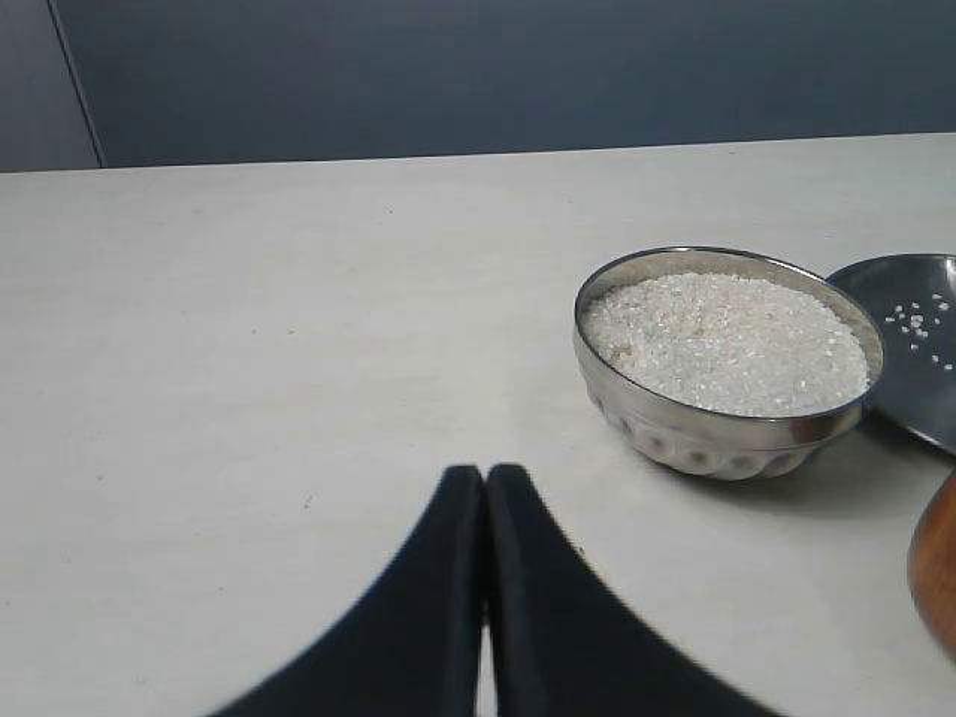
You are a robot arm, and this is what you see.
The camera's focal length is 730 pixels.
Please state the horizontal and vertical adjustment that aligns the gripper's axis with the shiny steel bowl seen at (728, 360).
11.2 centimetres right, 5.9 centimetres down.

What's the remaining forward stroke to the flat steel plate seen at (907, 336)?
Approx. 29.4 centimetres.

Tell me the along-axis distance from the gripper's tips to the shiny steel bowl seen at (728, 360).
About 20.4 centimetres.

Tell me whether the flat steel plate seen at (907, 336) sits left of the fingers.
no

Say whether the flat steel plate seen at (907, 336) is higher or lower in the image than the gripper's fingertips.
Higher.

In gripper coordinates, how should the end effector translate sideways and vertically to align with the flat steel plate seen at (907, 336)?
24.4 centimetres right, 8.3 centimetres down.

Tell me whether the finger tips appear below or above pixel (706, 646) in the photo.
Above.

